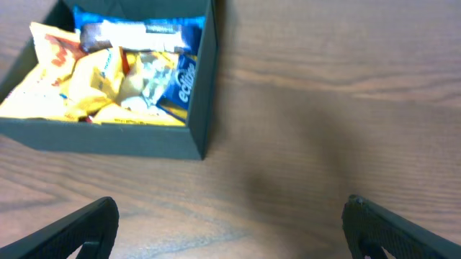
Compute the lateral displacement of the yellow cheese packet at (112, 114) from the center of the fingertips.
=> Left by 119 millimetres.
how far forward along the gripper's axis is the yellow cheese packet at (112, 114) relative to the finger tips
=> 150 millimetres.
